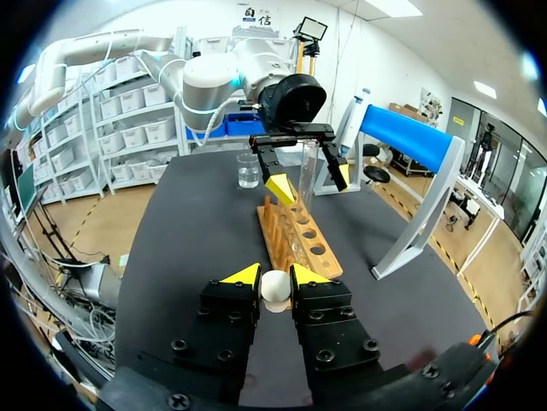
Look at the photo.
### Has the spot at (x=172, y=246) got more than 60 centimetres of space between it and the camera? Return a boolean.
False

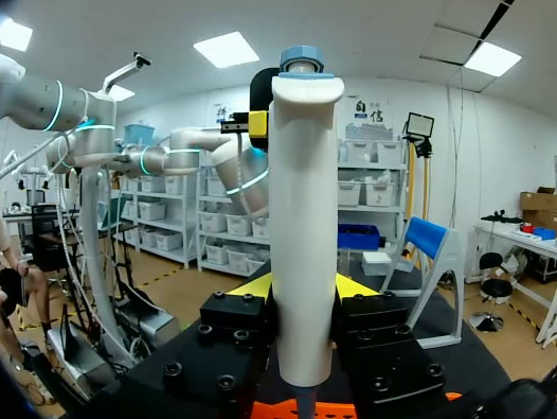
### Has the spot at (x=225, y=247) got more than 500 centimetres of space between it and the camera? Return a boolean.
False

